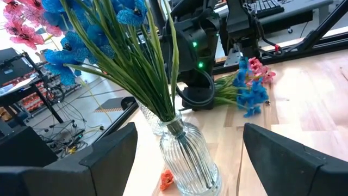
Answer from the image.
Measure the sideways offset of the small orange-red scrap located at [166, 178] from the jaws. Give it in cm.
About 2.5 cm left, I think.
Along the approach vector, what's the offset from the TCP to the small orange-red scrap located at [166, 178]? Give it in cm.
About 12.8 cm along the axis.
